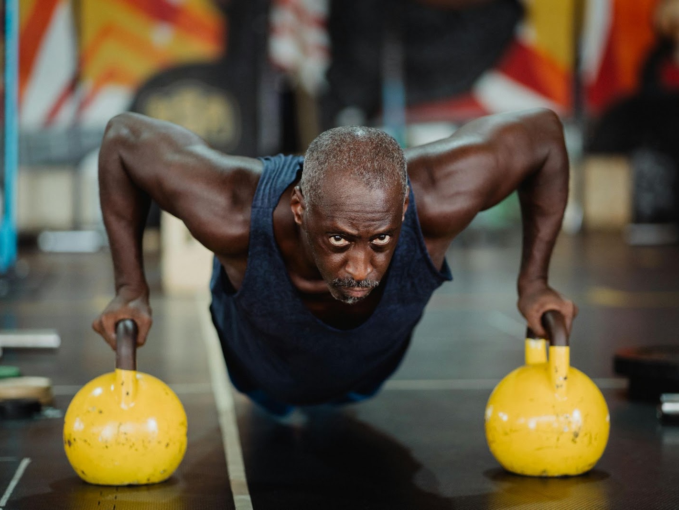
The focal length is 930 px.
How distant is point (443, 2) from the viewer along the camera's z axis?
12.1 meters

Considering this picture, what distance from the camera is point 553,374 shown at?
84.4 inches

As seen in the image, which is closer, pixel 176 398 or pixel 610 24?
pixel 176 398

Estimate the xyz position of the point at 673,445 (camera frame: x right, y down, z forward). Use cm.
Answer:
(87, 49, 244)

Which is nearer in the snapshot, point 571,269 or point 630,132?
point 571,269

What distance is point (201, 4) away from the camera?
11683 mm

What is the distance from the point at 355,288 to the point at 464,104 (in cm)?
1061

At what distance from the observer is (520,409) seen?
7.04 ft

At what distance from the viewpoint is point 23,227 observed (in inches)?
465

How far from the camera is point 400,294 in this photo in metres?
2.23

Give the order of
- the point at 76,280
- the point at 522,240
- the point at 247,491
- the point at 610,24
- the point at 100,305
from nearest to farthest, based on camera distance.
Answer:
the point at 247,491 < the point at 522,240 < the point at 100,305 < the point at 76,280 < the point at 610,24

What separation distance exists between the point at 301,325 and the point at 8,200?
4890 mm

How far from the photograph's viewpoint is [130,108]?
38.3 feet

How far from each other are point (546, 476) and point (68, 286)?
5496 millimetres

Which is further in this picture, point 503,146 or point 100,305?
point 100,305

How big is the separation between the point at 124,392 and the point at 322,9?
1052 cm

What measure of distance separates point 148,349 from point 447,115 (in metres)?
8.65

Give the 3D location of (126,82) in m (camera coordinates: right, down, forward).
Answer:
(-2.67, -2.17, 11.61)

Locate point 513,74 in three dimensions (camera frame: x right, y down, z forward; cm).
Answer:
(226, -234, 1211)

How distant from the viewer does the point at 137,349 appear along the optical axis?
13.6ft

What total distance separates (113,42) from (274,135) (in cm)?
230

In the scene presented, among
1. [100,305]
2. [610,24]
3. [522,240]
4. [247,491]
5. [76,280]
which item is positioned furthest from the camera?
[610,24]

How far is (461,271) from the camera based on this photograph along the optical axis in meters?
8.34
